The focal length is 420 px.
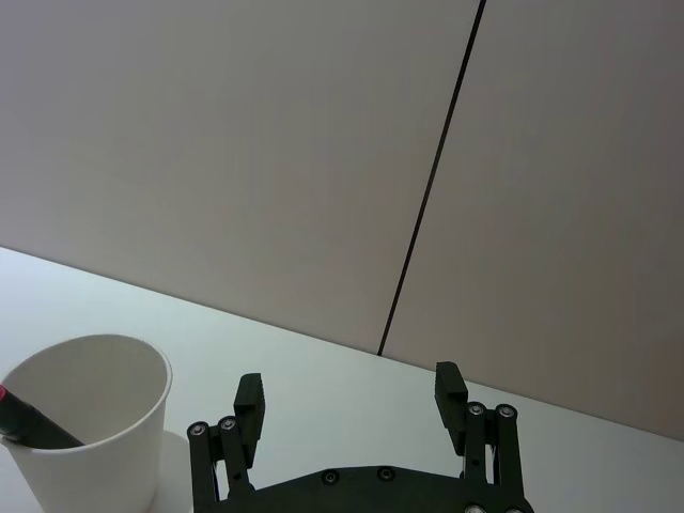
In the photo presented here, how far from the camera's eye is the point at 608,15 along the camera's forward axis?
0.281 meters

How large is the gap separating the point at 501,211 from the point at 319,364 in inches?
9.01

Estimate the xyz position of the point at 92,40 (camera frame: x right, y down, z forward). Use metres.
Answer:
(-0.220, -0.192, 0.369)

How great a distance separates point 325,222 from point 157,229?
7.32 inches

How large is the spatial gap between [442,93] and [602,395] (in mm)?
334

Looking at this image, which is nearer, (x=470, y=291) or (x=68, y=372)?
(x=68, y=372)

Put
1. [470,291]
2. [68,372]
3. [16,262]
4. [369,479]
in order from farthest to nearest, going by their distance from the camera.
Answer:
[16,262] → [470,291] → [68,372] → [369,479]

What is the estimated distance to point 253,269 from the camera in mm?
442

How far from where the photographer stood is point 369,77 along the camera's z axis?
1.092 feet

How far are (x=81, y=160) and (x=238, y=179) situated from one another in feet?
0.569

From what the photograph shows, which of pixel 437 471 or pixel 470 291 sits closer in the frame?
pixel 437 471

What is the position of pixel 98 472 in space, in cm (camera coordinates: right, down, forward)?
(-12.4, 11.1, 21.4)

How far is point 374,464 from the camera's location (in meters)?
0.352

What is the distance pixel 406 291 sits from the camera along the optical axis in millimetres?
412

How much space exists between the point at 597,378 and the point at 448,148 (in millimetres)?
273

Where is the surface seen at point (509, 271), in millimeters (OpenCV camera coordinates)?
(153, 14, 380)

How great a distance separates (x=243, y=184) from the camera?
15.75 inches

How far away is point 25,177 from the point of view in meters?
0.453

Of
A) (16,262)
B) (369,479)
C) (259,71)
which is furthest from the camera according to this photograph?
(16,262)

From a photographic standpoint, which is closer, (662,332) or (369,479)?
(369,479)

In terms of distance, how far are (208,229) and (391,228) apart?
18.7 centimetres

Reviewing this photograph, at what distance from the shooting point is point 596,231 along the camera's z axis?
0.346m

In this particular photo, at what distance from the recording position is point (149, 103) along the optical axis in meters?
0.384
